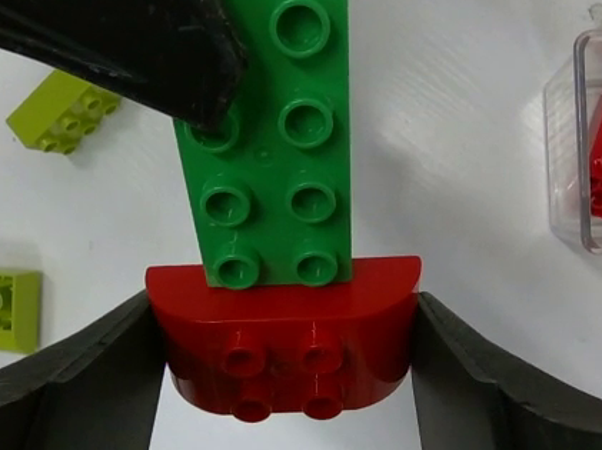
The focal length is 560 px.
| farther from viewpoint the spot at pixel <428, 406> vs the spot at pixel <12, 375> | The spot at pixel <428, 406>. |
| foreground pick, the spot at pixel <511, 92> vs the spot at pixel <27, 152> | The spot at pixel <511, 92>. |
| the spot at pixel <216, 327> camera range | 0.12 metres. |
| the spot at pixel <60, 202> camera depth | 0.31 metres. |
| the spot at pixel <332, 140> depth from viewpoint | 0.10 metres. |
